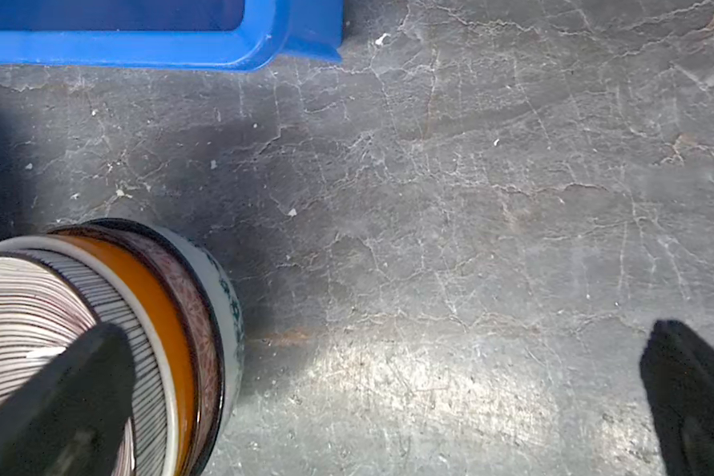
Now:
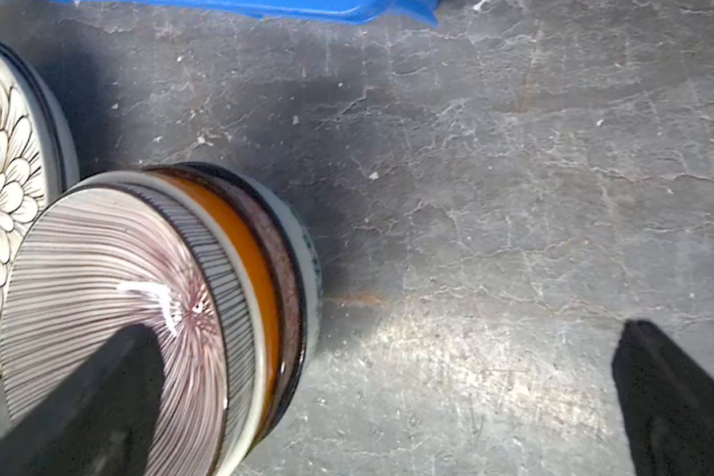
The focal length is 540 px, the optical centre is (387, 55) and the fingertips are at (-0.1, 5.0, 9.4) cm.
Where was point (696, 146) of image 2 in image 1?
[581, 156]
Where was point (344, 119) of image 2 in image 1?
[261, 159]
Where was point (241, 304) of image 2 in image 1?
[149, 358]
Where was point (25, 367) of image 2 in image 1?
out of view
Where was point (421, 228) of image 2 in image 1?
[340, 260]
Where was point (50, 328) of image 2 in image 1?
out of view
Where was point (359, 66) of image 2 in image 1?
[272, 107]
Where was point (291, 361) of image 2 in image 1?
[209, 409]
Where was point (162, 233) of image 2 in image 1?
[68, 295]
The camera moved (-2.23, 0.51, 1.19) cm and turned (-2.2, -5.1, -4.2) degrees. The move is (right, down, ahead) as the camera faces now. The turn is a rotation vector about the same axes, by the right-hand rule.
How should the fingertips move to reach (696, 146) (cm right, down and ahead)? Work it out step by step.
Match in image 1: (581, 156)
Lens distortion: small
Corrected for the turn = (581, 156) rotated by (2.2, 5.1, 4.2) degrees = (628, 154)
Parallax in x = 628 - 696 = -68 px
Pixels from centre = 628 - 387 = 241 px
Depth = (focal length * move right - pixels from centre * move ahead) / parallax = (540 * (-2.23) - 241 * 1.19) / (-68) = (-1204.2 - 286.79) / (-68) = -1490.99 / (-68) = 21.9 cm
Right of the camera: about 12.6 cm
Down from the camera: about 3.5 cm
Offset = (right, down, depth) - fingertips = (12.6, 3.5, 21.9) - (-0.1, 5.0, 9.4) = (12.7, -1.5, 12.5) cm
Would closing now pinch that exact spot? no
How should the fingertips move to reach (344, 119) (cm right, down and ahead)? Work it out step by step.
Match in image 1: (261, 159)
Lens distortion: small
Corrected for the turn = (261, 159) rotated by (2.2, 5.1, 4.2) degrees = (305, 129)
Parallax in x = 305 - 344 = -39 px
Pixels from centre = 305 - 387 = -82 px
Depth = (focal length * move right - pixels from centre * move ahead) / parallax = (540 * (-2.23) - (-82) * 1.19) / (-39) = (-1204.2 - (-97.58)) / (-39) = -1106.62 / (-39) = 28.4 cm
Right of the camera: about -2.2 cm
Down from the camera: about 3.1 cm
Offset = (right, down, depth) - fingertips = (-2.2, 3.1, 28.4) - (-0.1, 5.0, 9.4) = (-2.1, -1.9, 19.0) cm
Would closing now pinch that exact spot? no
